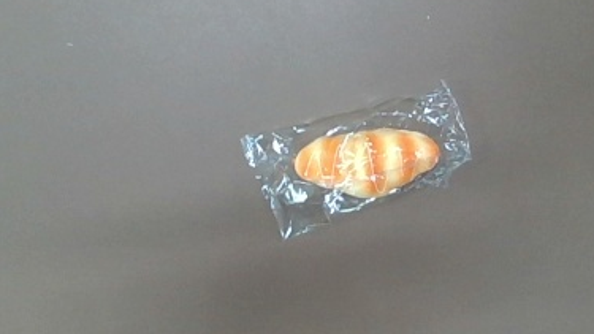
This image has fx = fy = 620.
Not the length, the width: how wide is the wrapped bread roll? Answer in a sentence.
Width-wise, the wrapped bread roll comes in at 64 mm.
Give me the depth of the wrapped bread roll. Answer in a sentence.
The z-distance from the camera to the wrapped bread roll is 558 mm.
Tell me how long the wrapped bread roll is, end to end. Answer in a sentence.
The longest side of the wrapped bread roll is approximately 131 mm.
